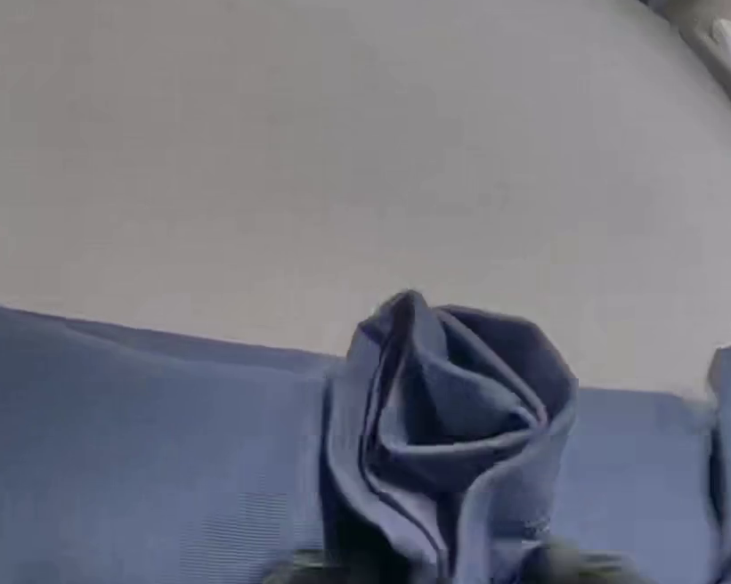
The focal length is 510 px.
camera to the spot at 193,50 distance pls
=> Roughly 0.189 metres.
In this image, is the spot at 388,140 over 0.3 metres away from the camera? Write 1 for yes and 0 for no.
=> 0
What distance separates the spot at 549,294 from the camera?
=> Roughly 0.194 metres.
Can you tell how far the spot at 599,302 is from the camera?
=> Roughly 0.206 metres.
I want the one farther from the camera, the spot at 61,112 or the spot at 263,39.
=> The spot at 263,39.
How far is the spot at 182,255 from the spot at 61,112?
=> Roughly 0.072 metres.
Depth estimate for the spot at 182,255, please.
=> Roughly 0.137 metres.
